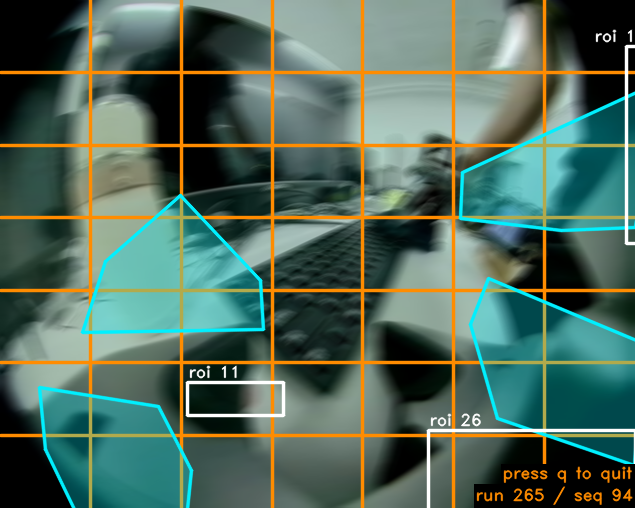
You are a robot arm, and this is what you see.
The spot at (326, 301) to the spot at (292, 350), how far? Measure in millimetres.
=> 48
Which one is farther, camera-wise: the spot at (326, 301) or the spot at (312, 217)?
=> spot at (312, 217)
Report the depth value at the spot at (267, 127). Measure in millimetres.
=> 227
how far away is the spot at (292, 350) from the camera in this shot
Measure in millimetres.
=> 84
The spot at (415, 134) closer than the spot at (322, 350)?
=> nope
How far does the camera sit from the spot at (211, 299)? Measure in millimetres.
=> 150
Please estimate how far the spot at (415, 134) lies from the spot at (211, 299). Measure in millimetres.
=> 3664
